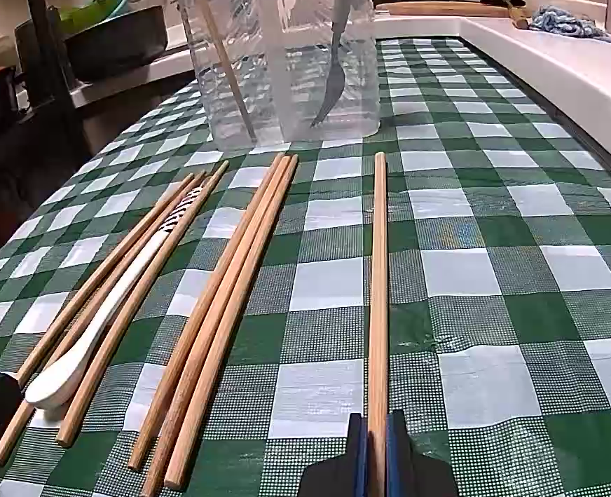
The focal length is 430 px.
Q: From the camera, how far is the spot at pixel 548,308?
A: 14.9 centimetres
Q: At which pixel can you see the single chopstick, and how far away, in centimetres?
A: 378,285, 17.3 centimetres
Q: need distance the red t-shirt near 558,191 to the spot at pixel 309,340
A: Not in frame
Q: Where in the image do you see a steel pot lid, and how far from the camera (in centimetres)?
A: Not in frame
